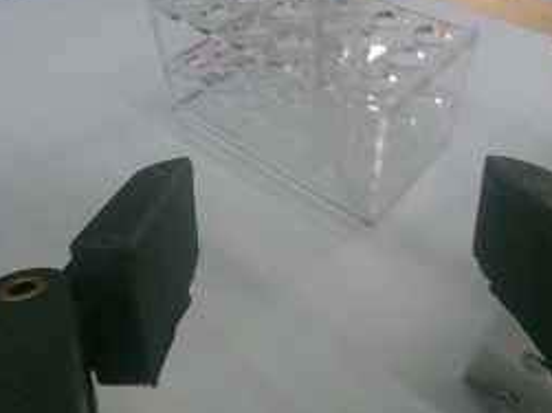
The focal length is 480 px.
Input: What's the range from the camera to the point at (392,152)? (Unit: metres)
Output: Depth: 0.237 m.
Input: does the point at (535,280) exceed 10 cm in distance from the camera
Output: no
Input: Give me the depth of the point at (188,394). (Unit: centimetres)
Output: Around 18.8 cm.
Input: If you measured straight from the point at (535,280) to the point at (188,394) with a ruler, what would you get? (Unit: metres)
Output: Around 0.146 m, point to point.
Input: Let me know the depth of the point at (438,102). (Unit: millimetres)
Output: Roughly 248 mm from the viewpoint.
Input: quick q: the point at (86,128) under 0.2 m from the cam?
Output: no
